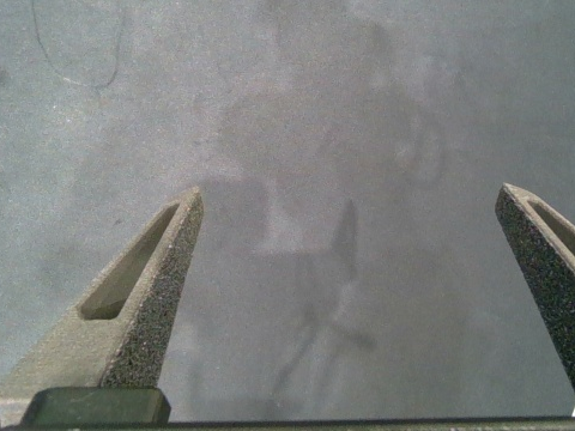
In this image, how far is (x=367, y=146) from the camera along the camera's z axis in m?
0.275

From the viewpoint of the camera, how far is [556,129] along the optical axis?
29.7 centimetres

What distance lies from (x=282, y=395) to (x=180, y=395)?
71 mm

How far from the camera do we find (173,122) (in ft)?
0.835

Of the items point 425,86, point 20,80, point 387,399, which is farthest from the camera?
point 387,399

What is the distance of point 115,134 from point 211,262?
0.101 m

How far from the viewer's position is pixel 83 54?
9.58 inches

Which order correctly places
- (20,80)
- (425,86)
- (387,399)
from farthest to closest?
(387,399)
(425,86)
(20,80)

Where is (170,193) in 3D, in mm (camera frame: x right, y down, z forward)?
(-75, -14, 259)

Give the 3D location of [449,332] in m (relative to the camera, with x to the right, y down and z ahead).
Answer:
(0.130, 0.093, 0.301)

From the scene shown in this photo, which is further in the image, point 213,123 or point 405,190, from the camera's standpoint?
point 405,190

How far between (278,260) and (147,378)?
7.46 inches

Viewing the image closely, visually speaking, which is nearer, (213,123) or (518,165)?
(213,123)

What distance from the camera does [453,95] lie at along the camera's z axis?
0.281 meters

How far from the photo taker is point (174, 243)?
0.100 meters

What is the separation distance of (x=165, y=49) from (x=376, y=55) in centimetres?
14.0

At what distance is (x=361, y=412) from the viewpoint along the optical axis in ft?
0.971

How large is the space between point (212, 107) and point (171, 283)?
0.182 metres

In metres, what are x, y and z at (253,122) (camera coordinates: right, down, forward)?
(-0.022, -0.062, 0.262)

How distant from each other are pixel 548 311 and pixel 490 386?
27.0 cm

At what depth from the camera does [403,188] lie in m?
0.282

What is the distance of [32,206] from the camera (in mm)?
248
